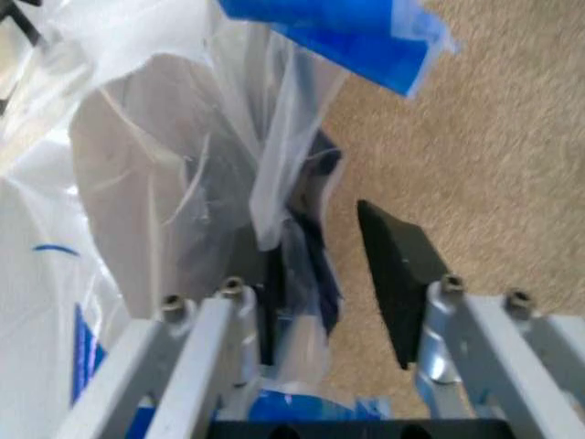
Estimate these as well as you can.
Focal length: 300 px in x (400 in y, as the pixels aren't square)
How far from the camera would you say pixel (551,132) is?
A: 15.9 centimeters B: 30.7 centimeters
B
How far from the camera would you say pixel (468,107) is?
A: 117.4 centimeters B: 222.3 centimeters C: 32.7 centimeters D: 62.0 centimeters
C
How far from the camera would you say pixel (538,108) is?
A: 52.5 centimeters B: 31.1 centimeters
B
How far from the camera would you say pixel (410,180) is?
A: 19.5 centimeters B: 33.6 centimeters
B
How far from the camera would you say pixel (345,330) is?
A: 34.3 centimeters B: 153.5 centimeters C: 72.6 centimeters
A
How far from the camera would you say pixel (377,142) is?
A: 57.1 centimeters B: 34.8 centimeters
B
